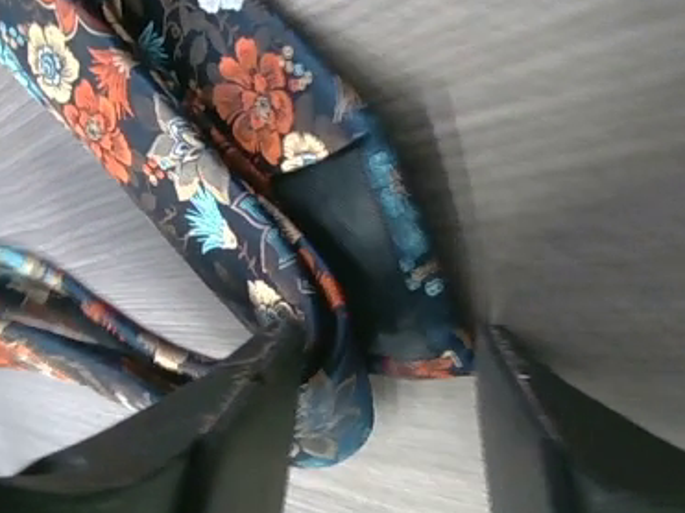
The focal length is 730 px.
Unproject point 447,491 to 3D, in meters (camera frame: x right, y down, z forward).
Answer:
(0.026, 0.058, 0.176)

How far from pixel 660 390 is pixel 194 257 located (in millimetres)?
117

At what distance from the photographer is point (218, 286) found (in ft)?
0.616

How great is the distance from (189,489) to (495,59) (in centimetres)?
9.1

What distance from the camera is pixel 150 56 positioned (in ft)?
0.622

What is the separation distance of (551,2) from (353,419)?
100 mm

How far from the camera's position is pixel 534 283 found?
13.8 centimetres

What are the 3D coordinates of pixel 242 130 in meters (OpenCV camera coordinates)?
(-0.023, -0.030, 0.173)

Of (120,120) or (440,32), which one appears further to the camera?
(120,120)

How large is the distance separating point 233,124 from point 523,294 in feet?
0.264

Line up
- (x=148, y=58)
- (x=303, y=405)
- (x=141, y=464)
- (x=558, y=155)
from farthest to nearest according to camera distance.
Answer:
(x=148, y=58)
(x=303, y=405)
(x=558, y=155)
(x=141, y=464)

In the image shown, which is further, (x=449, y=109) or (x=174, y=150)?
(x=174, y=150)

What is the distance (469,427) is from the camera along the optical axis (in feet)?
0.535

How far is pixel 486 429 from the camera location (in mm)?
144

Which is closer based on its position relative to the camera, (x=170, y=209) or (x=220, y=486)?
(x=220, y=486)

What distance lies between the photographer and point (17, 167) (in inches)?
12.71

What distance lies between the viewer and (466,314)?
15.4 cm

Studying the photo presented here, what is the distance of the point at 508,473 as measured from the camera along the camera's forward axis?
0.379ft

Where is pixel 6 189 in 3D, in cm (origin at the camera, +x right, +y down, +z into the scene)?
(-15.4, -3.1, 34.4)

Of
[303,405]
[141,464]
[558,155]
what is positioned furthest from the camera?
[303,405]

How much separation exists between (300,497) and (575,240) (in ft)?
0.457

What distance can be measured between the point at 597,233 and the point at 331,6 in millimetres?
75

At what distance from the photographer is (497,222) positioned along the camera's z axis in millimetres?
140
